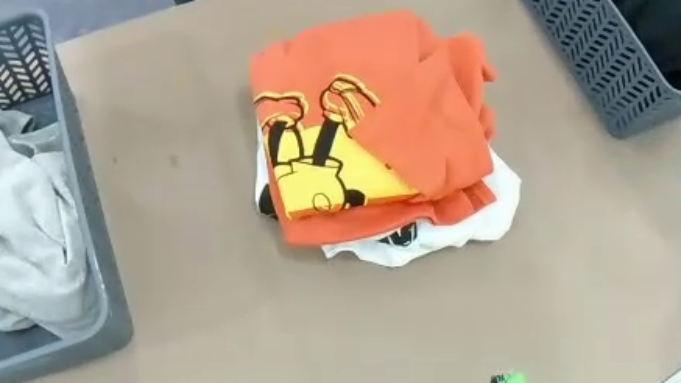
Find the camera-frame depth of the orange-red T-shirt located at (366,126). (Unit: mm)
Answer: 466 millimeters.
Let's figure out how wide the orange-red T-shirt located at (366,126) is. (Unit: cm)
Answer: 21.0 centimeters.
